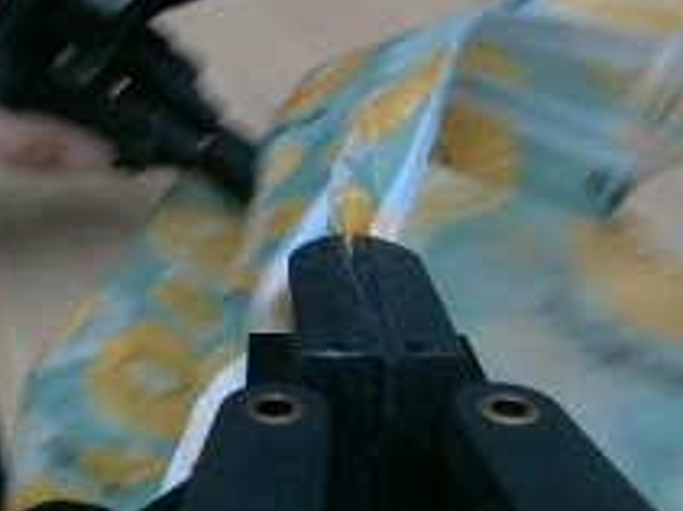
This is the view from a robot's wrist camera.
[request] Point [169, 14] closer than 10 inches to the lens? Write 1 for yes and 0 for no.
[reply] 0
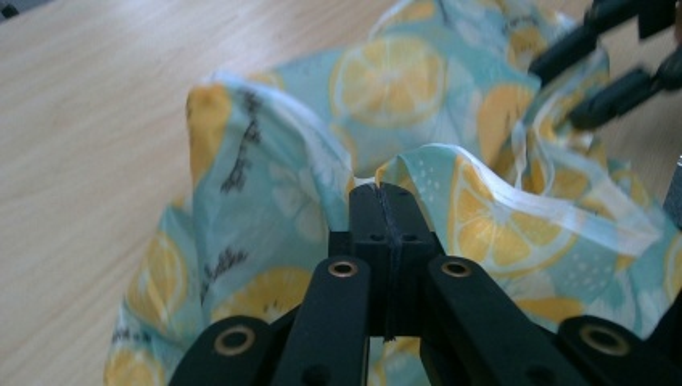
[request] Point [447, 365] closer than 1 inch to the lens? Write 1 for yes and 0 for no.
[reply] 0
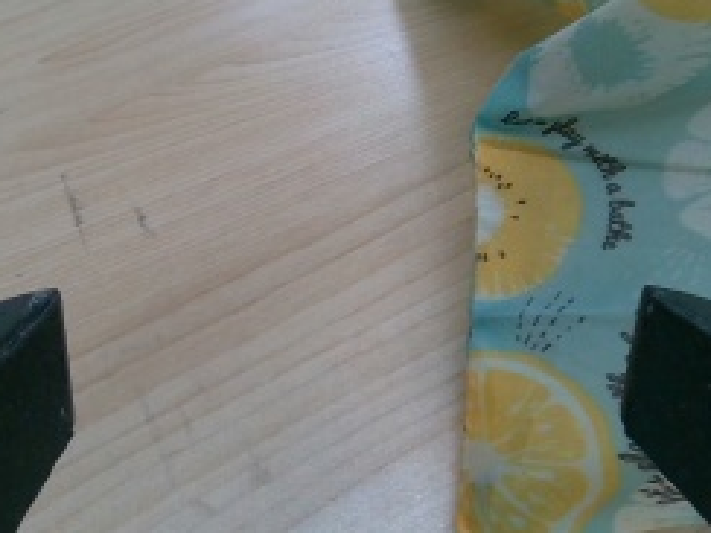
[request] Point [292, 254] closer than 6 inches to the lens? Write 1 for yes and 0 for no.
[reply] 0
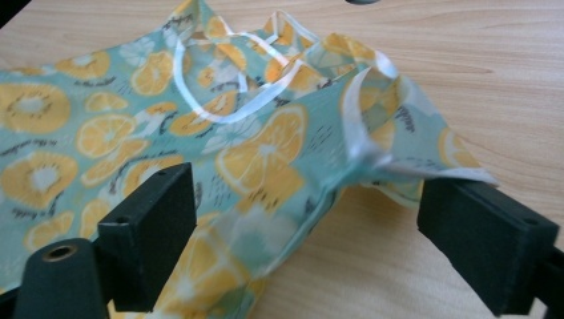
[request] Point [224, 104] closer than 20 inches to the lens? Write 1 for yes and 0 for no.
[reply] 1
